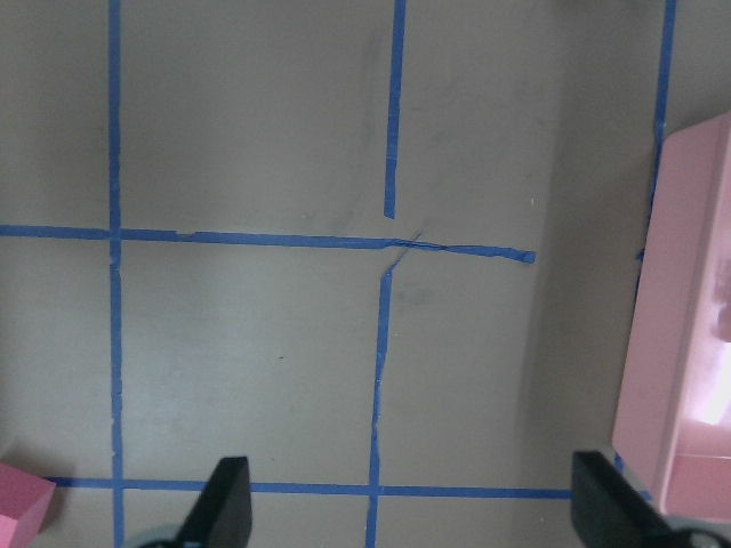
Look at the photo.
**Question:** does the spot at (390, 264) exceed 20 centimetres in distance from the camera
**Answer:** Yes.

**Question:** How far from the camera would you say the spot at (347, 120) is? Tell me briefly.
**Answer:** Looks like 46.0 centimetres.

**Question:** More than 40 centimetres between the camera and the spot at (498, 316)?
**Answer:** Yes.

